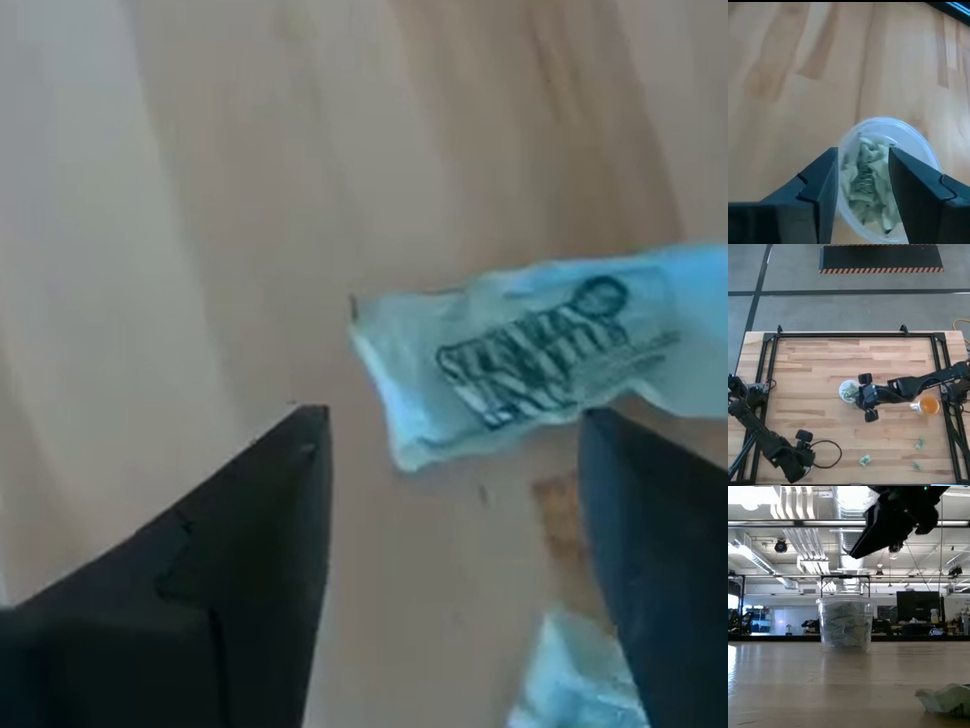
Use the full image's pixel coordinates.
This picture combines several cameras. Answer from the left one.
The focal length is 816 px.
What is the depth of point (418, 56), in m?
0.134
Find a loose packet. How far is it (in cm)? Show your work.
Pixel: (561, 352)
Edges: (539, 263), (565, 422)
Size in the image = √((565 - 539)² + (422 - 263)²) = 161 px
Physical size ≈ 2.5 cm
Depth = focal length × physical size / size in the image = 816 × 2.5 / 161 = 12.7 cm
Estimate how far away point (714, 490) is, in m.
0.080
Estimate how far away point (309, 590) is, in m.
0.088
